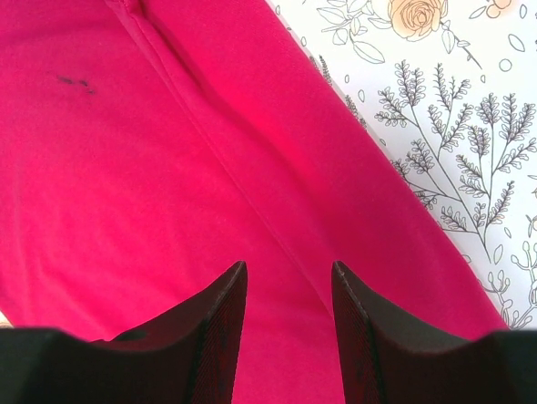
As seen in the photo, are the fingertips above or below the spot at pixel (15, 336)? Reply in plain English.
The fingertips appear above the spot at pixel (15, 336) in the photo.

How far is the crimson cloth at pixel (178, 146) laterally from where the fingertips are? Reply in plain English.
The horizontal offset in the image from the tool tip to the crimson cloth at pixel (178, 146) is 75 millimeters to the left.

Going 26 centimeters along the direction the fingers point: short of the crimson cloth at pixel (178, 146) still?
no

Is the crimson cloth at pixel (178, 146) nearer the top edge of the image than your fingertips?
Yes.

